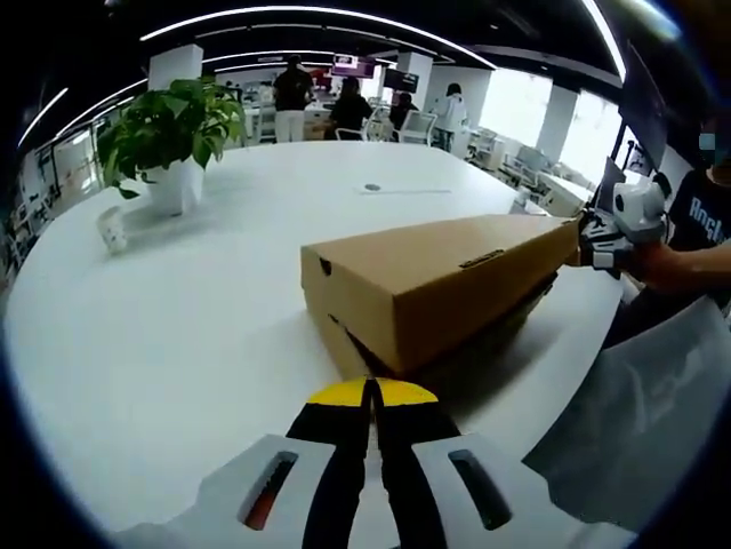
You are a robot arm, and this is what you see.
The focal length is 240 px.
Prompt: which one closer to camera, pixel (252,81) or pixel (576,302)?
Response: pixel (576,302)

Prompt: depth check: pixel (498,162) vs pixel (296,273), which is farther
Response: pixel (498,162)

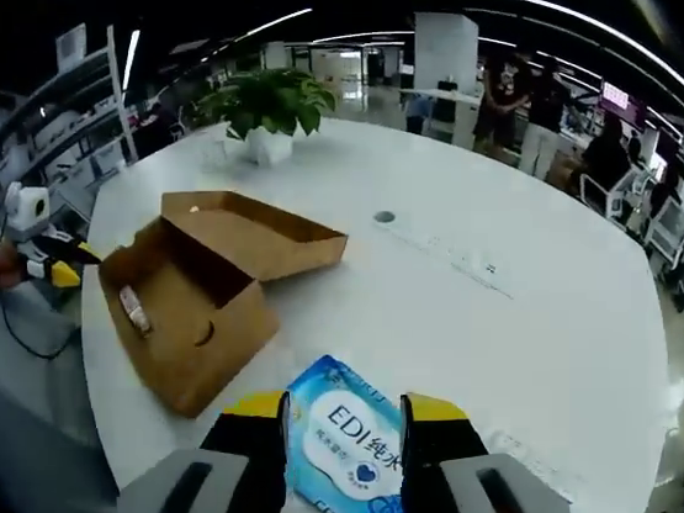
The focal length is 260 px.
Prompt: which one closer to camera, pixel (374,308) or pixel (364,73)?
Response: pixel (374,308)

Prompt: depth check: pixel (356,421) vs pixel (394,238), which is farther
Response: pixel (394,238)

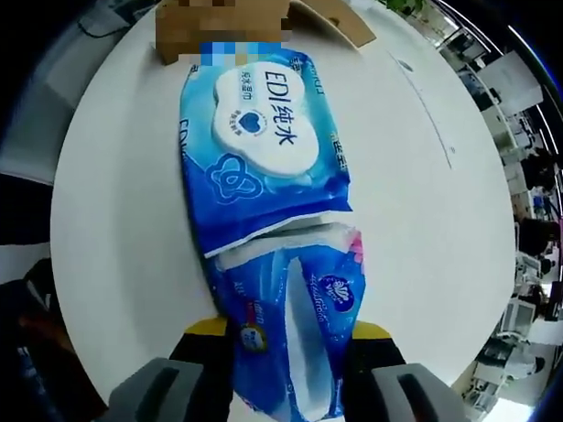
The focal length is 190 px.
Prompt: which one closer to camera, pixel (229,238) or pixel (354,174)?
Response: pixel (229,238)

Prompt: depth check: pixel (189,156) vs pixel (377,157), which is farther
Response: pixel (377,157)

